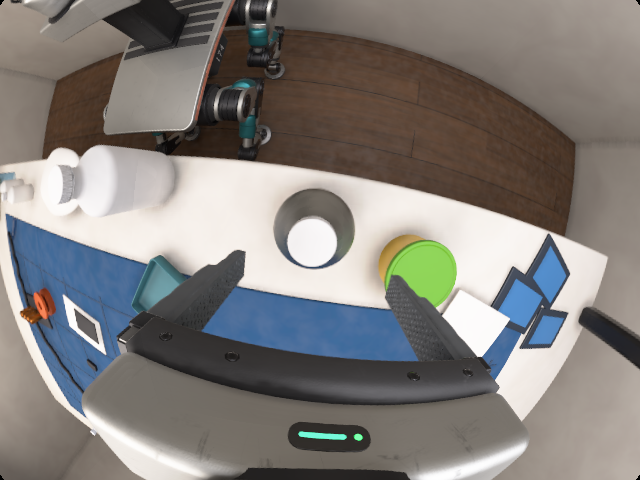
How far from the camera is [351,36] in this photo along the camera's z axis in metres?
0.898

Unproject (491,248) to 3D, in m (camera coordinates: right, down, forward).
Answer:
(0.337, 0.017, 0.386)

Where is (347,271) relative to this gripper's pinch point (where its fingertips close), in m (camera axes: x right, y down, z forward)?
(0.048, 0.021, 0.190)

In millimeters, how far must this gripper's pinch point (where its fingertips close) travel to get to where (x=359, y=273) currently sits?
204

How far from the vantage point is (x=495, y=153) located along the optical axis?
102.2cm

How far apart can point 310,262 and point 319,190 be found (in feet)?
0.267

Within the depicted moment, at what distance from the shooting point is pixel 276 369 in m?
0.063

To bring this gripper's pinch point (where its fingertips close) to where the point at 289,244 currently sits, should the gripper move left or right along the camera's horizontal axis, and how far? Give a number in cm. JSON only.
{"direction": "left", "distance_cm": 2.3}

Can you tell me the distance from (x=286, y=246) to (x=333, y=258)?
0.051 metres

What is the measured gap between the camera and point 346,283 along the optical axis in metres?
0.401

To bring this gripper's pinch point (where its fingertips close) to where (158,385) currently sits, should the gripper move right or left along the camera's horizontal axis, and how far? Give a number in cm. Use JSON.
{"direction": "left", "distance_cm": 3.9}

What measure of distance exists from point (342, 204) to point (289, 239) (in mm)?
75

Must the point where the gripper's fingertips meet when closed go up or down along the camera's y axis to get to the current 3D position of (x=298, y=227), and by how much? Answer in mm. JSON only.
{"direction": "up", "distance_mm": 42}

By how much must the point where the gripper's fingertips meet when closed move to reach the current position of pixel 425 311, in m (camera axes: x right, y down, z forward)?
(0.070, 0.014, -0.067)

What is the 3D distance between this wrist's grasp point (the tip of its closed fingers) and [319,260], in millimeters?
14

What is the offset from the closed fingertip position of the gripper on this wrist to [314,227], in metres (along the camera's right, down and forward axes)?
(-0.002, -0.042, -0.009)

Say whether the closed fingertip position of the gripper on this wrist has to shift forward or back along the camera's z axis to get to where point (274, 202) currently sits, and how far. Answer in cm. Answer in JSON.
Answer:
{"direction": "forward", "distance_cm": 16.5}

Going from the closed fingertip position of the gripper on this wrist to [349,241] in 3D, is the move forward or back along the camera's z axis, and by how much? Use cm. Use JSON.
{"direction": "forward", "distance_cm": 4.4}

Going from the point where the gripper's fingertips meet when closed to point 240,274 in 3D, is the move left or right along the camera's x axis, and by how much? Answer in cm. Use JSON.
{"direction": "left", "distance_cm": 6.4}

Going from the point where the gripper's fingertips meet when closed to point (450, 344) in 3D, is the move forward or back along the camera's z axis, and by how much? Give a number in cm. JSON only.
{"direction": "back", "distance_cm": 10.3}
